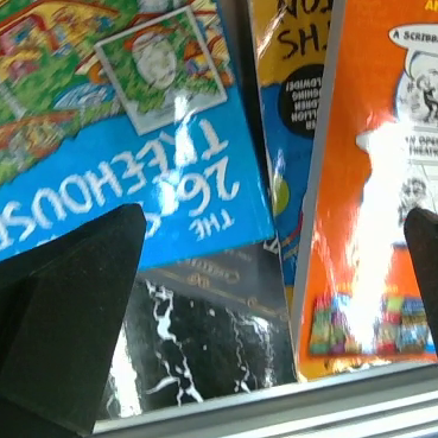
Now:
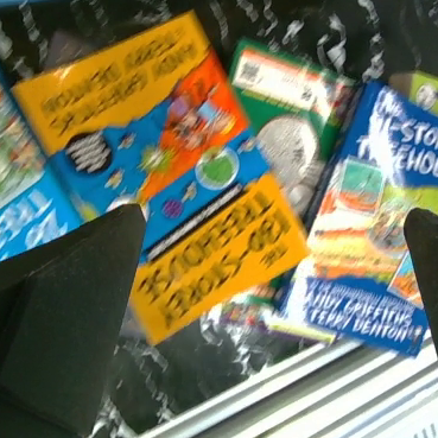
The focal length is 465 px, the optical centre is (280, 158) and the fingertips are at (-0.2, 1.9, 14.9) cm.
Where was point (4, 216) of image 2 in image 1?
[154, 143]
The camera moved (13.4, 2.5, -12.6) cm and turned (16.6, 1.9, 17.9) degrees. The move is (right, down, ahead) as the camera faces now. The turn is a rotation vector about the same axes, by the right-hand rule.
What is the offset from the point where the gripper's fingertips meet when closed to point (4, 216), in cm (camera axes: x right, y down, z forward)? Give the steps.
Match in image 1: (154, 143)
Lens distortion: small
Without the rotation = (154, 143) rotated by (-16.6, -1.9, -17.9) degrees = (155, 324)
Shift in x = 155 − 4 = 151 px
Pixels from centre = 155 − 280 = -125 px
Depth = (focal length × move right − pixels from centre × move ahead) / shift = (465 × 13.4 − (-125) × (-12.6)) / 151 = (6231 − 1575) / 151 = 4656 / 151 = 30.8 cm
Right of the camera ≈ -18.6 cm
Down from the camera ≈ 3.9 cm
Offset = (right, down, depth) − fingertips = (-18.6, 3.9, 30.8) − (-0.2, 1.9, 14.9) = (-18.4, 2.0, 15.9) cm
Would the fingertips close on that exact spot? no
